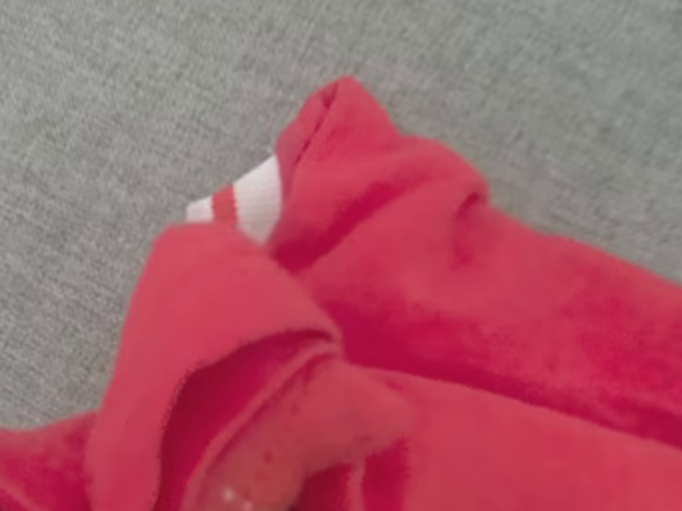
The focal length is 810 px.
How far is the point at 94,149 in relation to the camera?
14.6cm

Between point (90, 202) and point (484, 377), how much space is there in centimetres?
7.3

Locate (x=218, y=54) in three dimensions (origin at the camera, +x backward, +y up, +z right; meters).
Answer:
(-0.153, 0.037, -0.023)

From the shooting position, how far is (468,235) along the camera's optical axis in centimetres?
12.7

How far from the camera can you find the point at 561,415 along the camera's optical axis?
0.121 m

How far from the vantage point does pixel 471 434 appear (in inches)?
4.61

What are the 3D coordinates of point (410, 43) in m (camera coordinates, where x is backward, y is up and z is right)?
(-0.156, 0.037, 0.011)

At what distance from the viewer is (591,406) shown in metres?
0.124

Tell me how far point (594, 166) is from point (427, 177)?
3.7 cm

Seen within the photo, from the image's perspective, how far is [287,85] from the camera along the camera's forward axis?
0.497ft

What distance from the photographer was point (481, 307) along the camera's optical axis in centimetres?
12.3

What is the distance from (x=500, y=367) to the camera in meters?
0.123

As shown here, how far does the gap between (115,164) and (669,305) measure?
0.296 ft

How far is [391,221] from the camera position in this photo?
12.3 centimetres

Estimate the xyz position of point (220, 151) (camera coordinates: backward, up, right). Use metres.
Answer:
(-0.147, 0.019, -0.022)

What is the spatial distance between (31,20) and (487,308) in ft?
0.330

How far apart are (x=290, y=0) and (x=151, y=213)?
0.157 ft
